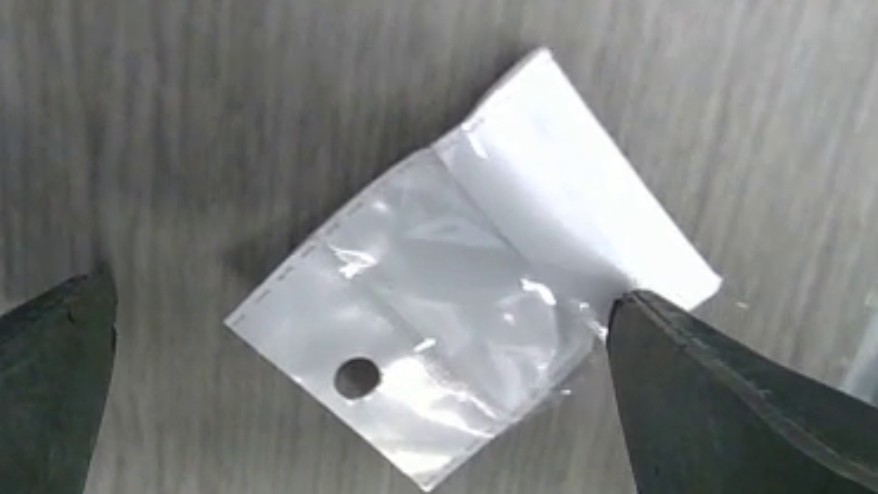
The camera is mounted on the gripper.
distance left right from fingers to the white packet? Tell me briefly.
For the white packet: 1.4 cm right.

